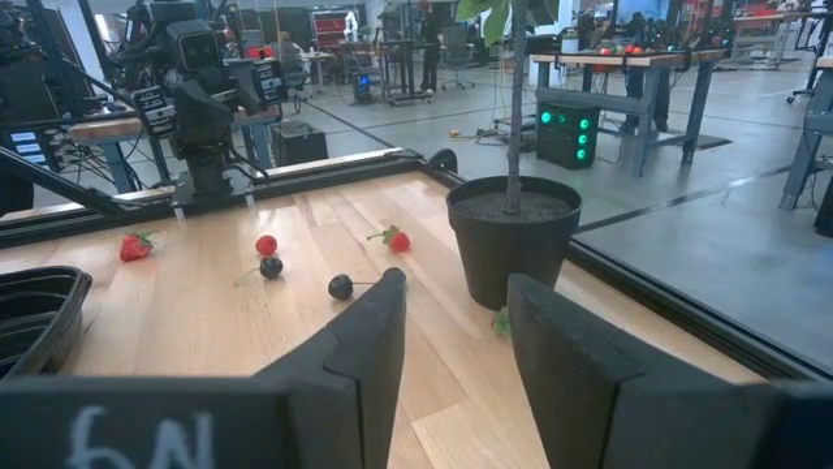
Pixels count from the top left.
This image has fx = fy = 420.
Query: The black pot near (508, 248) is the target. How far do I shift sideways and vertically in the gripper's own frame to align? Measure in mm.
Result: 64 millimetres right, 76 millimetres down
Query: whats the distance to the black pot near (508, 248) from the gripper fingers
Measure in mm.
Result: 248 millimetres
